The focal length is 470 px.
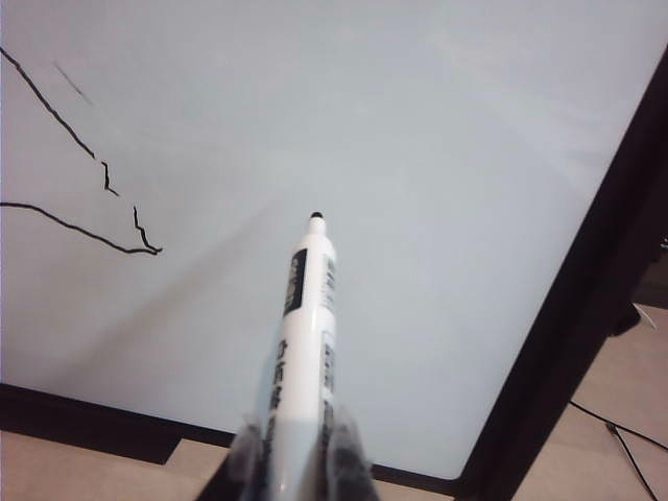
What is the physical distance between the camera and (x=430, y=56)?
0.740 ft

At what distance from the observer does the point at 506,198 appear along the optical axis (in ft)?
0.834

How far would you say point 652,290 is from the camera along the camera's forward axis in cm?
217.0

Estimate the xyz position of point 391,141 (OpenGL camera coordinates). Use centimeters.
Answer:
(2.7, 5.6, -24.6)

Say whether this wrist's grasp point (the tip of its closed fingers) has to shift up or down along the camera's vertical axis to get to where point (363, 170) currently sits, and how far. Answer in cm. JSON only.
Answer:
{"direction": "up", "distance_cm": 7.9}

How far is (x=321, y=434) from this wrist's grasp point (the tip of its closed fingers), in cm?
0.6

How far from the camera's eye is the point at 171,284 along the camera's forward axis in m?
0.306

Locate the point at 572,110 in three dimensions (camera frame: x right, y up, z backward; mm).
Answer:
(112, 67, -230)

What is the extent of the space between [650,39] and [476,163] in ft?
0.299

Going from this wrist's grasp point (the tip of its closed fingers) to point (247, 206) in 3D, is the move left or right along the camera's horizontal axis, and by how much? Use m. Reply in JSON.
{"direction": "left", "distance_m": 0.044}

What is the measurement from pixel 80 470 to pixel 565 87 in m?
0.385

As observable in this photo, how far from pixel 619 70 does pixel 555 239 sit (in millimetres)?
89

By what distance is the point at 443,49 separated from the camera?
22.4cm

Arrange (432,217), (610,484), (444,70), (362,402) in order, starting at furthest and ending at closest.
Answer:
(610,484) > (362,402) > (432,217) > (444,70)

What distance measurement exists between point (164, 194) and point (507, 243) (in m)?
0.198

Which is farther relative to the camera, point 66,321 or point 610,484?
point 610,484

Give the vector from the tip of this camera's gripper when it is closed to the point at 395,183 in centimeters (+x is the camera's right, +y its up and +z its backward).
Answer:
(3.9, 7.3, -16.1)

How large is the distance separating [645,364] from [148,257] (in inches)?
77.75

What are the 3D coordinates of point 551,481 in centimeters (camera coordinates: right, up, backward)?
(53.8, -59.2, -121.3)

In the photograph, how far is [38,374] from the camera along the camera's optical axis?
361 mm

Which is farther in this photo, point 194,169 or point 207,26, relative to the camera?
point 194,169

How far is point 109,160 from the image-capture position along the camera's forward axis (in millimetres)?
269

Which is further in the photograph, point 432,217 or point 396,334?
point 396,334

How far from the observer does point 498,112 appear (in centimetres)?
23.4

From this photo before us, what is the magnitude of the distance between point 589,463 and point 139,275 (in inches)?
54.59

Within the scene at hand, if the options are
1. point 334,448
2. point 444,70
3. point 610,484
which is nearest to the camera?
point 334,448

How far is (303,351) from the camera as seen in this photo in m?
0.112
